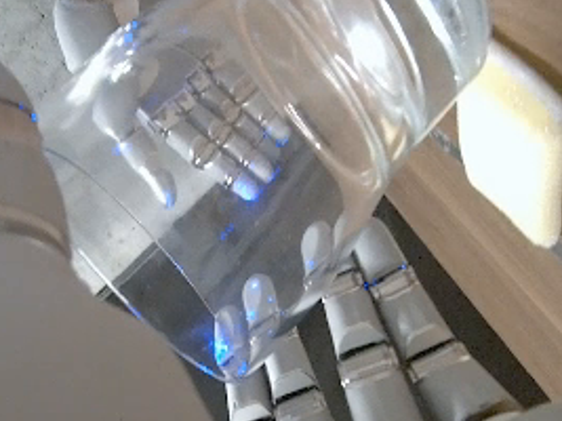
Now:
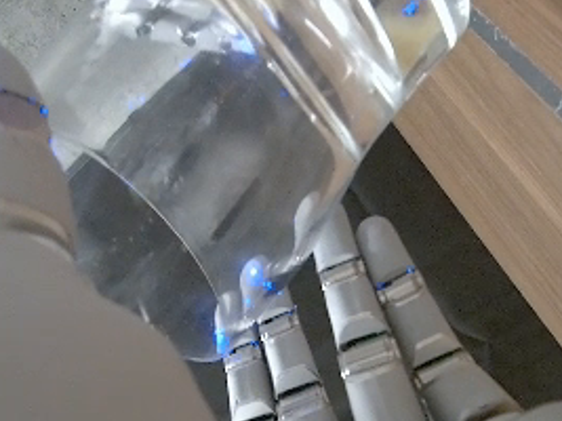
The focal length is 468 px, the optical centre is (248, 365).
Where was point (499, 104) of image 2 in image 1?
[531, 263]
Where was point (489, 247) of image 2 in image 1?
[532, 376]
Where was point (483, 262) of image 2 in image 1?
[527, 391]
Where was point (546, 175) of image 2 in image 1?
out of view
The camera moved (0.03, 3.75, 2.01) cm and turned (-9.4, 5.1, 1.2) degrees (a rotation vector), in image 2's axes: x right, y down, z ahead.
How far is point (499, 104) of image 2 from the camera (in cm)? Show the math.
Same point in image 1: (531, 263)
Lens distortion: small, but non-square pixels can throw off triangulation
Depth by eye ≈ 33.1 cm
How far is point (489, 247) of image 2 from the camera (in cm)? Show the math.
Same point in image 1: (532, 376)
Lens distortion: small, but non-square pixels can throw off triangulation
Depth by eye ≈ 50.4 cm
